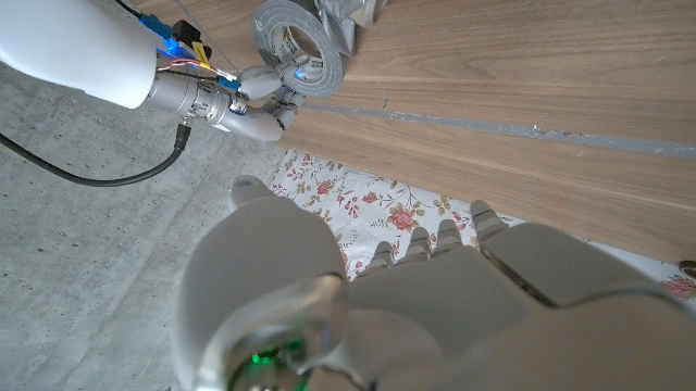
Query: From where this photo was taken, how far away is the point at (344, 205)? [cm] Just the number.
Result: 72.4
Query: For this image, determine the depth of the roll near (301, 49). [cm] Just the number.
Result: 34.9
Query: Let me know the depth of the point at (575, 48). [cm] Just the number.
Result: 22.3
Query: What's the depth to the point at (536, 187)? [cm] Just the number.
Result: 40.5
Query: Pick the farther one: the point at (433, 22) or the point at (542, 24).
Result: point at (433, 22)
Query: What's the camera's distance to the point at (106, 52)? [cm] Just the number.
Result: 19.3
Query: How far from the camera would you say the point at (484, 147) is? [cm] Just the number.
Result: 39.1
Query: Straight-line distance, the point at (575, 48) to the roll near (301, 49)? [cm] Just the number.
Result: 31.4
